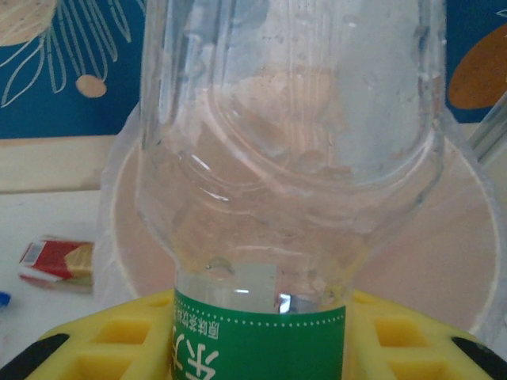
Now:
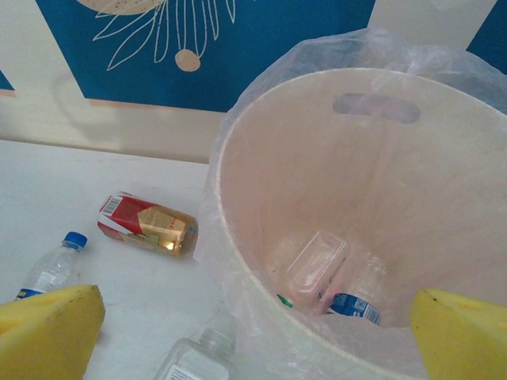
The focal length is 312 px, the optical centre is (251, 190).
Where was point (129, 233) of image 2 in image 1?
[58, 279]
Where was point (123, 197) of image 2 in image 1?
[47, 241]
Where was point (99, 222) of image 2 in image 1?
[21, 275]
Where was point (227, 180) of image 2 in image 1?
[128, 213]
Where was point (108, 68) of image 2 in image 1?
[4, 104]
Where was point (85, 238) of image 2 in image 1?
[7, 296]
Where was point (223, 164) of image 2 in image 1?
[117, 198]
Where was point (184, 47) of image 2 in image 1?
[84, 73]
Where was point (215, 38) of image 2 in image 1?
[114, 60]
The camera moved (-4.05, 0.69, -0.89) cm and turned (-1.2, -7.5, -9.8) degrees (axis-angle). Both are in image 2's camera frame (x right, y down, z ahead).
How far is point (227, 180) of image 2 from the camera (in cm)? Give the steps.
Same point in image 1: (128, 213)
Lens distortion: small
Corrected for the turn = (128, 213) rotated by (1.2, 7.5, 9.8) degrees = (172, 189)
Parallax in x = 172 - 227 = -55 px
Pixels from centre = 172 - 251 = -79 px
Depth = (focal length × move right - pixels from centre × move ahead) / parallax = (312 × (-4.05) - (-79) × (-0.89)) / (-55) = (-1263.6 - 70.31) / (-55) = -1333.91 / (-55) = 24.3 cm
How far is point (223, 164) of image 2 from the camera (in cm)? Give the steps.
Same point in image 1: (117, 198)
Lens distortion: small
Corrected for the turn = (117, 198) rotated by (1.2, 7.5, 9.8) degrees = (164, 173)
Parallax in x = 164 - 223 = -59 px
Pixels from centre = 164 - 251 = -87 px
Depth = (focal length × move right - pixels from centre × move ahead) / parallax = (312 × (-4.05) - (-87) × (-0.89)) / (-59) = (-1263.6 - 77.43) / (-59) = -1341.03 / (-59) = 22.7 cm
